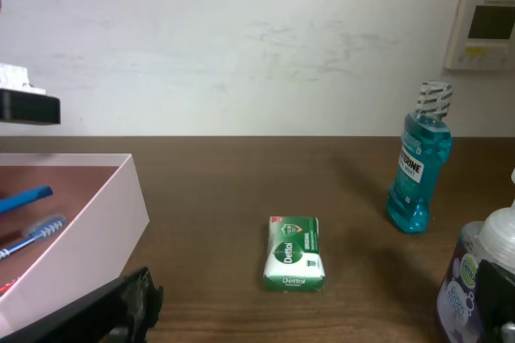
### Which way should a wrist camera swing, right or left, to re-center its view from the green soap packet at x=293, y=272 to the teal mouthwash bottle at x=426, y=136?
right

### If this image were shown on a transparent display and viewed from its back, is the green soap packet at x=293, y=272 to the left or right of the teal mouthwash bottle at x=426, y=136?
right

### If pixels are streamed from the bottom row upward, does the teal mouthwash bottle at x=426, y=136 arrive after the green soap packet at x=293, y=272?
yes

